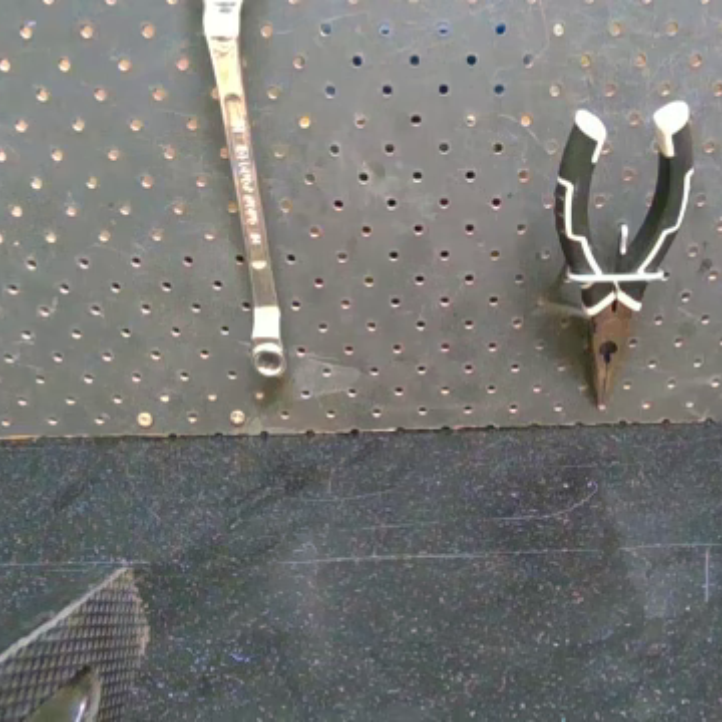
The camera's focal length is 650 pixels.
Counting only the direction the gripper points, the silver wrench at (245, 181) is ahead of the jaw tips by 22.6 cm.
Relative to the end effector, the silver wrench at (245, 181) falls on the left.
